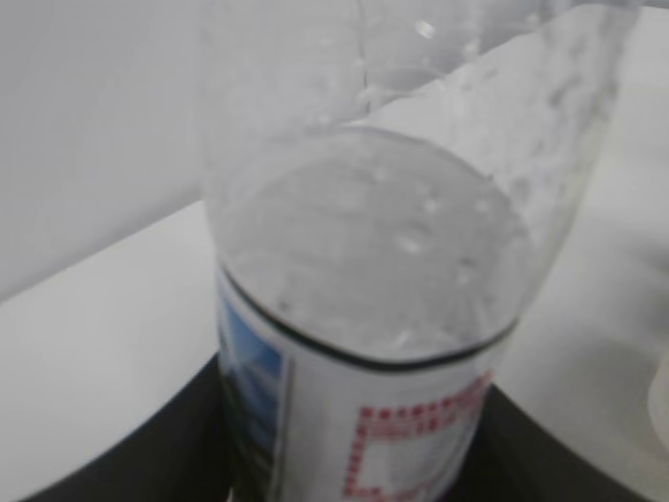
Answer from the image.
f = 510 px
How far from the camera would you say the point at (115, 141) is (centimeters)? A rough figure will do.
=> 33 cm
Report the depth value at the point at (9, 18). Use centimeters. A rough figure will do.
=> 27 cm
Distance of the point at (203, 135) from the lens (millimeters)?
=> 374 mm
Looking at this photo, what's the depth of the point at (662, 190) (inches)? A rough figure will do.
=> 13 in
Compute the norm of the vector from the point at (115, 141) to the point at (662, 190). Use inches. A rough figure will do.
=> 14 in
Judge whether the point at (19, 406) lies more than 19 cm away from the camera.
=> yep
